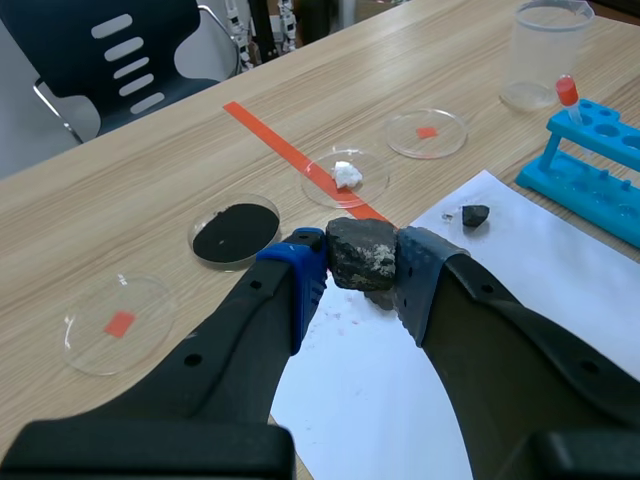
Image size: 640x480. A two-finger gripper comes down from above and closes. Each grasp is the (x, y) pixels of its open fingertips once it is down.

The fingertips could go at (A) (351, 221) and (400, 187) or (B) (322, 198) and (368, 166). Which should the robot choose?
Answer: B

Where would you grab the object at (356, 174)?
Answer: [[324, 179], [372, 175]]

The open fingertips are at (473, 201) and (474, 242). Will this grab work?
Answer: Yes

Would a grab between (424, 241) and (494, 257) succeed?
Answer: No

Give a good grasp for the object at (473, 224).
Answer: [[444, 217], [503, 224]]

